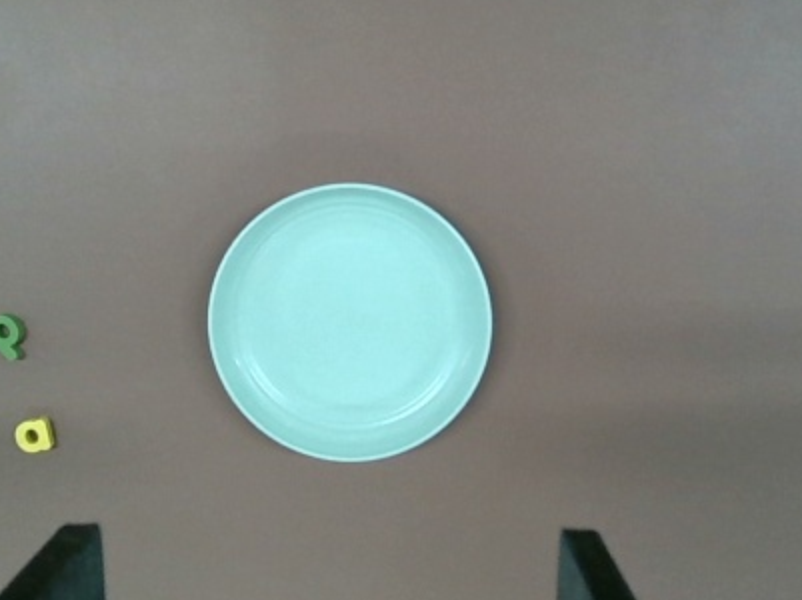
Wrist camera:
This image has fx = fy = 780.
From the tips of the fingers, how far is it to the blue plate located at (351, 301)?
=> 0.399 metres
